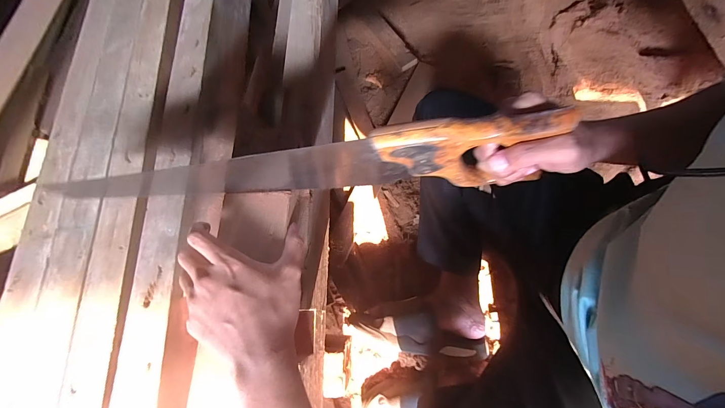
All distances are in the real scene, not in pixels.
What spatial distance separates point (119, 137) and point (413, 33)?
0.853 meters

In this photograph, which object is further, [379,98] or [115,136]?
[379,98]

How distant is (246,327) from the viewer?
27.6cm

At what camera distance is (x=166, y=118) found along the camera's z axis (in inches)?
18.08

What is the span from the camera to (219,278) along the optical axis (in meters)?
0.293

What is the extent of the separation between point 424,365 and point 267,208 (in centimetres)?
49.7

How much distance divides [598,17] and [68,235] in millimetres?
1325

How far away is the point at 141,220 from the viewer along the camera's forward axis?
40.3 centimetres

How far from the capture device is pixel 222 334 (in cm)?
28.0

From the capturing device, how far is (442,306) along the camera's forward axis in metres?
0.634

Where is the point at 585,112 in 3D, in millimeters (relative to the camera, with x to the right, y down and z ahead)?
(605, -249, 839)

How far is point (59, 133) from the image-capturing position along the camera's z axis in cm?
46.4

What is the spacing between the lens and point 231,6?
0.625 m

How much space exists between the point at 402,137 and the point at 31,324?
1.602 feet

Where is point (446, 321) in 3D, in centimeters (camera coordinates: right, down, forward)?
(17.0, 23.9, 62.8)

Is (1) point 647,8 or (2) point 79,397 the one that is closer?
(2) point 79,397

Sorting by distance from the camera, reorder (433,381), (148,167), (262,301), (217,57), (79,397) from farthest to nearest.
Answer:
(433,381) → (217,57) → (148,167) → (79,397) → (262,301)

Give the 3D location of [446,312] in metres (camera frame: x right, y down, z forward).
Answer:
(0.171, 0.219, 0.628)

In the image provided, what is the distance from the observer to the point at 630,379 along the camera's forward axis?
0.235m

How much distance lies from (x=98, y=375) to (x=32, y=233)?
8.67 inches

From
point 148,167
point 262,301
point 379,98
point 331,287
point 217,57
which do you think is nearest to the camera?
point 262,301

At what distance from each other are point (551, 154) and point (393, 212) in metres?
0.522

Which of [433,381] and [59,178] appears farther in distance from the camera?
[433,381]
